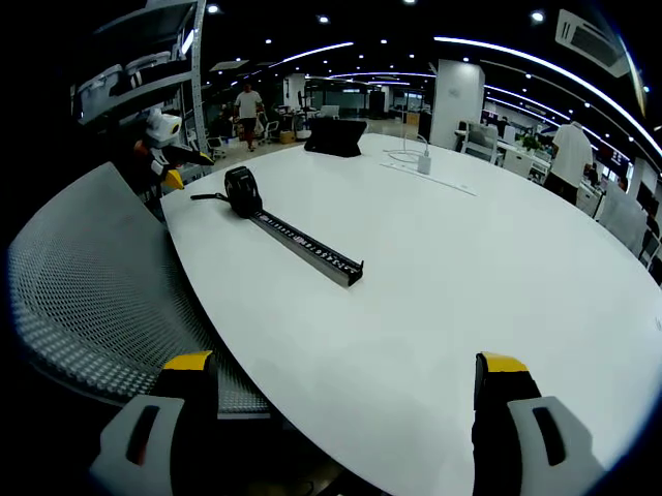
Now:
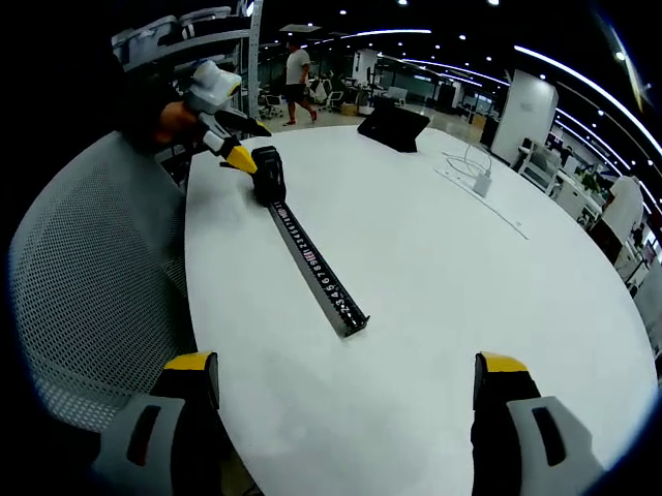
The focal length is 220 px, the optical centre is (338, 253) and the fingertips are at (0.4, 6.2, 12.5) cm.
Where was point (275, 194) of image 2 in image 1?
[253, 206]
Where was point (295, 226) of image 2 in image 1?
[279, 224]
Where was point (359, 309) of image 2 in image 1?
[352, 261]
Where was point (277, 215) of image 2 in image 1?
[260, 221]
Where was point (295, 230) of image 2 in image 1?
[280, 226]
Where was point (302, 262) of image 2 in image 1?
[294, 246]
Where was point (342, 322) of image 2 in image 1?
[342, 275]
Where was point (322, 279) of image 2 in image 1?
[315, 251]
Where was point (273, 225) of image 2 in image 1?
[258, 229]
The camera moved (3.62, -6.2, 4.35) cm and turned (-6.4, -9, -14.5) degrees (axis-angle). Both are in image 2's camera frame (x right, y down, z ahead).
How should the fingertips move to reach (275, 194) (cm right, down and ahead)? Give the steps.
Same point in image 1: (253, 206)
Lens distortion: too large to triangulate
Depth by eye ≈ 32.1 cm
Right of the camera ≈ -9.8 cm
Down from the camera ≈ -9.1 cm
From the fingertips = (right, down, depth) − fingertips = (-9.8, -9.1, 32.1) − (0.4, 6.2, 12.5) = (-10.2, -15.3, 19.6) cm
Between the fingers? no
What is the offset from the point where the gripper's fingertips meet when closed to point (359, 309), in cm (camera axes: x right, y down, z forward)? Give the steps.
Same point in image 1: (352, 261)
Lens distortion: small
Corrected for the turn = (352, 261) rotated by (6.4, 9, 14.5) degrees = (388, 244)
Shift in y = 244 − 309 = -65 px
Pixels from centre = 244 − 253 = -9 px
Depth = (focal length × move down − pixels from centre × move ahead) ÷ shift = (220 × (-6.2) − (-9) × 4.35) ÷ (-65) = (-1364 − (-39.15)) ÷ (-65) = -1324.85 ÷ (-65) = 20.4 cm
Right of the camera = (x − centre x) × depth ÷ focal length = (359 − 338) × 20.4 ÷ 220 = 1.9 cm
Down from the camera = (y − centre y) × depth ÷ focal length = (309 − 253) × 20.4 ÷ 220 = 5.2 cm
From the fingertips = (right, down, depth) − fingertips = (1.9, 5.2, 20.4) − (0.4, 6.2, 12.5) = (1.5, -1.0, 7.9) cm
Between the fingers? no
